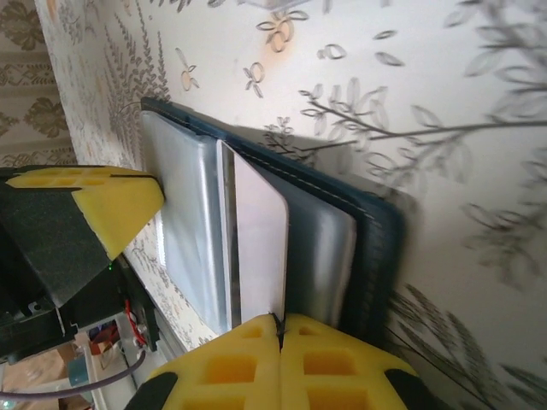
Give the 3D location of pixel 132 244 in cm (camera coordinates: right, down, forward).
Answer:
(-14.5, 4.1, 33.8)

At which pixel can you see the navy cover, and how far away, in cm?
(379, 256), 7.5 cm

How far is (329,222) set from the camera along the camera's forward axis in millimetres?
78

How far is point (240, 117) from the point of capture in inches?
4.31

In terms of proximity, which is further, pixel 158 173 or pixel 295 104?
pixel 158 173

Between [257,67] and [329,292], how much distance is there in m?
0.065

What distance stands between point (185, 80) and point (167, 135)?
25mm

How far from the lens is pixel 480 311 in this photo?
2.39 inches

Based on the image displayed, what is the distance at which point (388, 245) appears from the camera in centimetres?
7.2

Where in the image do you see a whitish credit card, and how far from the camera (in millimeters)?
[260, 243], 92 millimeters

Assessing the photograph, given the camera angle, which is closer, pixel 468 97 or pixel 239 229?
pixel 468 97

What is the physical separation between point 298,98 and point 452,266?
0.052 meters

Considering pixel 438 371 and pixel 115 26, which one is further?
pixel 115 26

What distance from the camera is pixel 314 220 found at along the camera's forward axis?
0.269 feet

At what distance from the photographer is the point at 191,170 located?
129mm

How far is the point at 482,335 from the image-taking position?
6.1cm

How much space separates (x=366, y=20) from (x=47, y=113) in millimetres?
660

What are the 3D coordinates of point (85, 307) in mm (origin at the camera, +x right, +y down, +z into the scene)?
(-212, 114, 369)

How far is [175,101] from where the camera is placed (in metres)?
0.150
